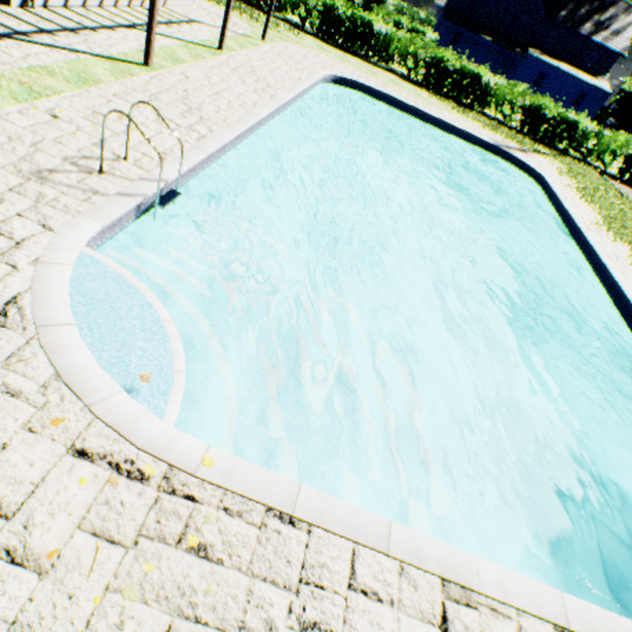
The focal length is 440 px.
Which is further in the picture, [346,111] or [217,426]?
[346,111]

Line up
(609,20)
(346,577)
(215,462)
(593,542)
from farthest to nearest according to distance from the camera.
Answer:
(609,20) → (593,542) → (215,462) → (346,577)

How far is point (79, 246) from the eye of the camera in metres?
4.95

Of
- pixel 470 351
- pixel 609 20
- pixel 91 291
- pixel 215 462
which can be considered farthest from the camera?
pixel 609 20

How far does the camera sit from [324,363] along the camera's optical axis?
7.78 m

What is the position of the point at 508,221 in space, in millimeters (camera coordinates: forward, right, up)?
(20047, 8450, 4066)

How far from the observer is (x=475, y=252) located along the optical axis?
57.0 ft

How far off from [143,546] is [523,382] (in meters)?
9.95

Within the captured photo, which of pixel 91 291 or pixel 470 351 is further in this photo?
pixel 470 351

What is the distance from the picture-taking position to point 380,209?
17.2 meters

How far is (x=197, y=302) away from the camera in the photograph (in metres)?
6.28

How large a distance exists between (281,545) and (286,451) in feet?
5.45

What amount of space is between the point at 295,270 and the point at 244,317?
12.8 feet

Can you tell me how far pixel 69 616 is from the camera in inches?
97.4

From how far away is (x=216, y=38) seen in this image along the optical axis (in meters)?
16.0

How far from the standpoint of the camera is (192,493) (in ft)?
10.9

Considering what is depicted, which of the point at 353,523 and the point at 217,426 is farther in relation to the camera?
the point at 217,426

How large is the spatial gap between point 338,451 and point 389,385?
121 inches

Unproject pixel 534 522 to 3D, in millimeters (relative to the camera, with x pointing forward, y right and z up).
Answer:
(7131, 3575, -3397)

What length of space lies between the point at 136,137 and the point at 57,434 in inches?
236

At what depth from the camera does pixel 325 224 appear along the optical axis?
13885 millimetres

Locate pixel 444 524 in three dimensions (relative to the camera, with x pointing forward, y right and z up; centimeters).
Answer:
(639, 189, -310)

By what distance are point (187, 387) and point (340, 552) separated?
228 cm
